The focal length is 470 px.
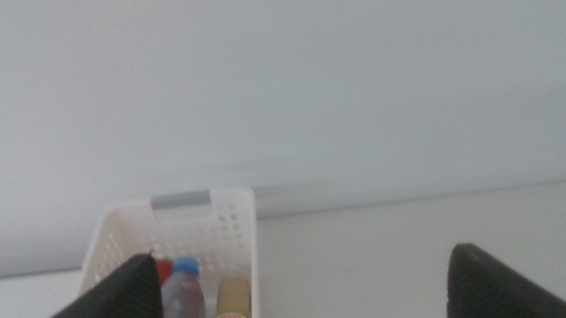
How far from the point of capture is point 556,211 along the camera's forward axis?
0.685 m

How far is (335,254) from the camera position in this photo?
2.147 ft

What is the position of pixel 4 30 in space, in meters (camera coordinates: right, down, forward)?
(-0.300, -0.138, 0.517)

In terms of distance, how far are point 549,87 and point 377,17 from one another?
27.4 centimetres

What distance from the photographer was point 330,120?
2.065ft

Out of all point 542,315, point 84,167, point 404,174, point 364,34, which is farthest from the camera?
point 404,174

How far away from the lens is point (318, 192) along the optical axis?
70.6 cm

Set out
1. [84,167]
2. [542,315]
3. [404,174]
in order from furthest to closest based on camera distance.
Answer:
1. [404,174]
2. [84,167]
3. [542,315]

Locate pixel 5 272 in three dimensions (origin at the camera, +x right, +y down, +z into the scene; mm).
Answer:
(-425, 175, 733)

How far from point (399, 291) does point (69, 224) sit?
0.472 metres

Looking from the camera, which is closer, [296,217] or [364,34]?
[364,34]

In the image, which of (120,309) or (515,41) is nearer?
(120,309)

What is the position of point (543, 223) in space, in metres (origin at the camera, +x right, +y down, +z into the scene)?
(0.369, 0.092, 0.667)

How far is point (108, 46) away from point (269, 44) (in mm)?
181

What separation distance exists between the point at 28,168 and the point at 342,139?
0.418 metres

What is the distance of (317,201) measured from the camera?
2.353 feet

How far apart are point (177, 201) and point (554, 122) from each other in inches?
20.97

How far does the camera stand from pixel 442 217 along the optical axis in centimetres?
69.1

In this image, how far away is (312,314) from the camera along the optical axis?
0.583 meters

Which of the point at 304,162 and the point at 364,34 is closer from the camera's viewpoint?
the point at 364,34

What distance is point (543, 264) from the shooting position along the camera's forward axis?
24.10 inches

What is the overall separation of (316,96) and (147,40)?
213mm

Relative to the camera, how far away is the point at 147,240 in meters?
0.589
